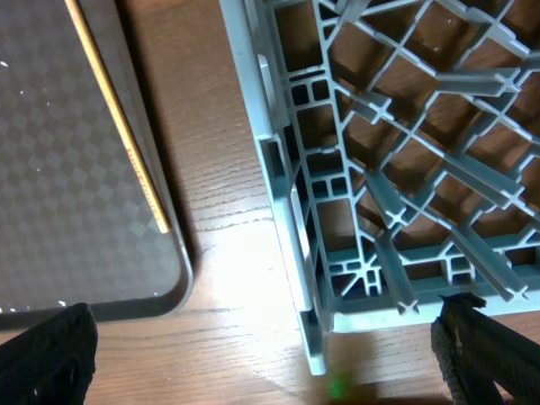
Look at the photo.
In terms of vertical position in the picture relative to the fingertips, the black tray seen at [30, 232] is further up.
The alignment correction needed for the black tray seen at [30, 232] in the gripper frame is 21 cm to the left and 9 cm down.
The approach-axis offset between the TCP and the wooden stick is 20 cm.
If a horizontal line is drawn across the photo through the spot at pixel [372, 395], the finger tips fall above it.
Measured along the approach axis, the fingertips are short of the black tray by 21 cm.
